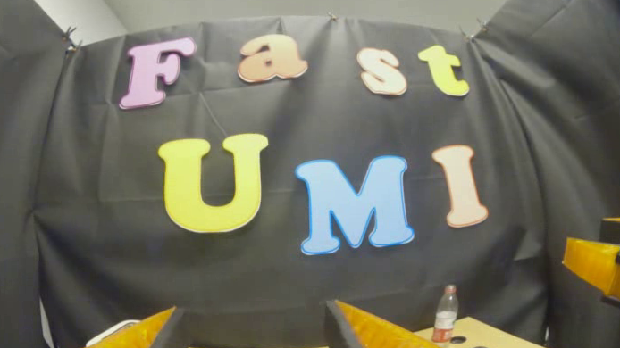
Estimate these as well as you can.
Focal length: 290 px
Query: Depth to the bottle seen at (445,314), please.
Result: ~668 mm
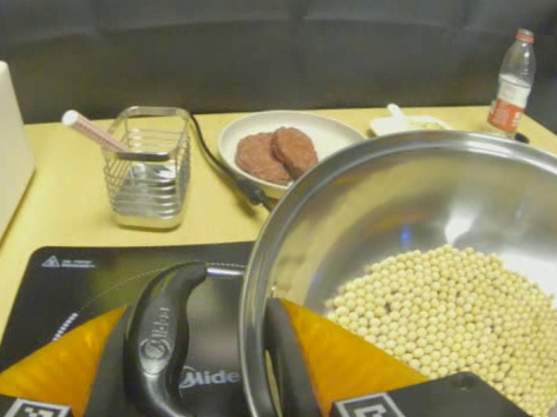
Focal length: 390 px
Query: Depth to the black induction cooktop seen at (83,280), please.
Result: ~262 mm
